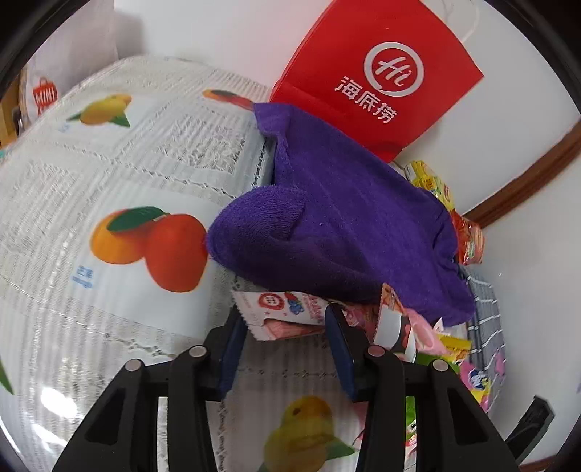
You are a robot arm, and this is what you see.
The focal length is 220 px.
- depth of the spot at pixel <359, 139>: 0.298 m
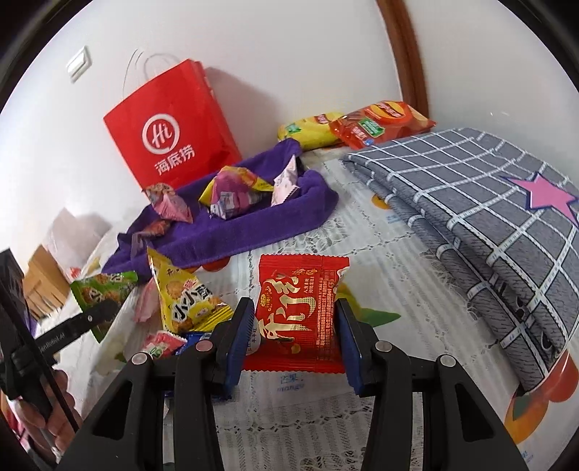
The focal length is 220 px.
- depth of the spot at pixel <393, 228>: 0.191 m
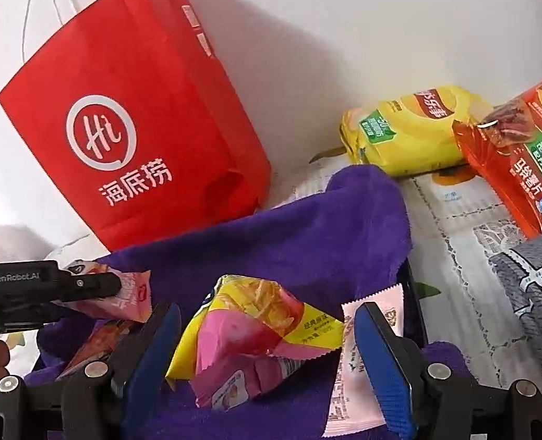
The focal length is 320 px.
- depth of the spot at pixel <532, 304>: 0.123 m
